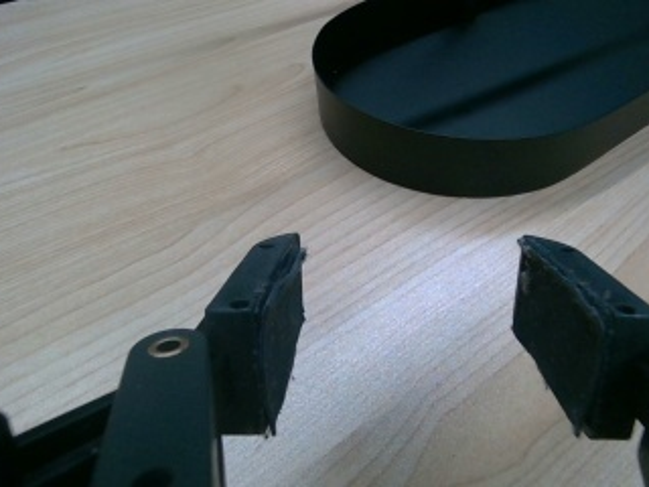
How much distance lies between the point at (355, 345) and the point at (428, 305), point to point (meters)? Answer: Approx. 0.030m.
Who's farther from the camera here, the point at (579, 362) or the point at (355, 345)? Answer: The point at (355, 345).
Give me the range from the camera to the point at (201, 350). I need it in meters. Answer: Approx. 0.071m.
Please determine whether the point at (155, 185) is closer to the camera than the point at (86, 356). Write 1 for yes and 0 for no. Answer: 0
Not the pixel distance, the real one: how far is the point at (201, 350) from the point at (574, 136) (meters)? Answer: Approx. 0.165m.
